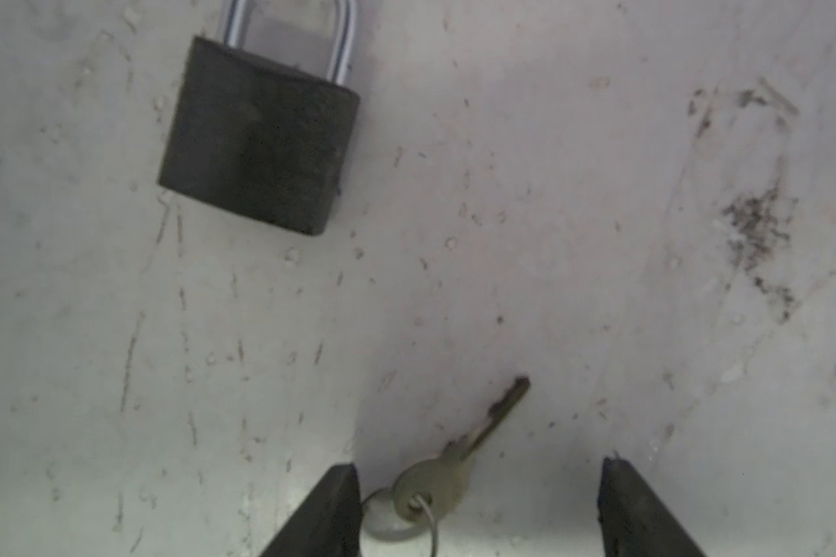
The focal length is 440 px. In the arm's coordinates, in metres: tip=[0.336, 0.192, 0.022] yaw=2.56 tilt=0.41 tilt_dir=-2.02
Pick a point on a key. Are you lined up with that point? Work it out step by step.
Key: pixel (437, 478)
Where the gripper would land: (472, 468)
Offset right in the image ≈ -0.008 m
Offset up in the image ≈ -0.003 m
Image right, in the arm's axes = (cos(yaw), sin(yaw)) = (cos(2.56), sin(2.56)) = (-0.836, 0.549)
Image up, in the arm's axes = (-sin(yaw), cos(yaw)) = (-0.549, -0.836)
Move = offset right × image right + offset up × image up = -0.008 × (-0.836, 0.549) + (-0.003) × (-0.549, -0.836) = (0.008, -0.002) m
Goal = tip + move = (0.336, 0.192) + (0.008, -0.002) = (0.344, 0.190) m
Distance to move = √(0.008² + (-0.002)²) = 0.008 m
Lined up (within 0.02 m)? 0.008 < 0.02, so yes
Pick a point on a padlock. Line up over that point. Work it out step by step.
Padlock: pixel (261, 127)
Where the gripper would land: (472, 468)
Offset right in the image ≈ -0.038 m
Offset up in the image ≈ 0.069 m
Image right, in the arm's axes = (cos(yaw), sin(yaw)) = (cos(2.56), sin(2.56)) = (-0.836, 0.549)
Image up, in the arm's axes = (-sin(yaw), cos(yaw)) = (-0.549, -0.836)
Move = offset right × image right + offset up × image up = -0.038 × (-0.836, 0.549) + 0.069 × (-0.549, -0.836) = (-0.006, -0.079) m
Goal = tip + move = (0.336, 0.192) + (-0.006, -0.079) = (0.330, 0.113) m
Distance to move = √((-0.006)² + (-0.079)²) = 0.079 m
Lined up before the move (within 0.02 m)? 0.079 ≥ 0.02, so no
